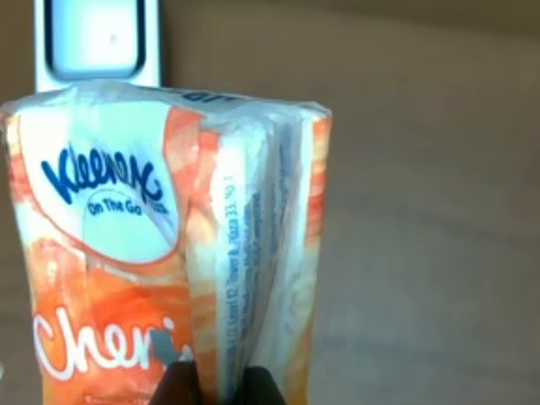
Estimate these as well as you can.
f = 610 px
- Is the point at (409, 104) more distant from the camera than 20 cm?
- Yes
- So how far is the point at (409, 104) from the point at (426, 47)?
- 5 cm
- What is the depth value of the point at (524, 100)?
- 47 cm
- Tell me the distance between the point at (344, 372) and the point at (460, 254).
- 11 cm
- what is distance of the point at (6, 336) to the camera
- 42 cm
